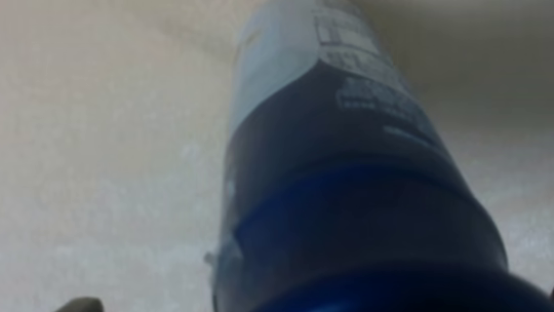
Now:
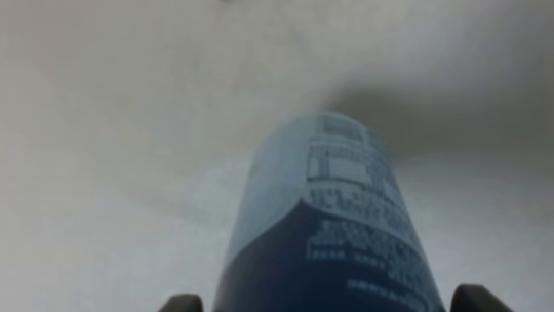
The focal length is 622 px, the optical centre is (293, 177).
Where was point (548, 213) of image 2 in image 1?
out of view
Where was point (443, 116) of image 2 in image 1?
out of view
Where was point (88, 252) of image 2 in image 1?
[87, 92]
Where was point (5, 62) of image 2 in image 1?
out of view
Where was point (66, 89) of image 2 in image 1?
out of view
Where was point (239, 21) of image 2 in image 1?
out of view
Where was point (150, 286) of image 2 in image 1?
[163, 143]
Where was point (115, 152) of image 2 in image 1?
out of view
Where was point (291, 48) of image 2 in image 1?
out of view
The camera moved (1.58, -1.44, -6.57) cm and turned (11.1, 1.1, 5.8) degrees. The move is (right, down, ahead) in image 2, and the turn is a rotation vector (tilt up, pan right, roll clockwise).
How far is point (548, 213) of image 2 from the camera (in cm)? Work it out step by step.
In image 1: out of view, so can't triangulate
Depth ~ 32.3 cm
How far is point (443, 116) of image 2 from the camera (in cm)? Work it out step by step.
In image 1: out of view, so can't triangulate
Depth ~ 30.6 cm
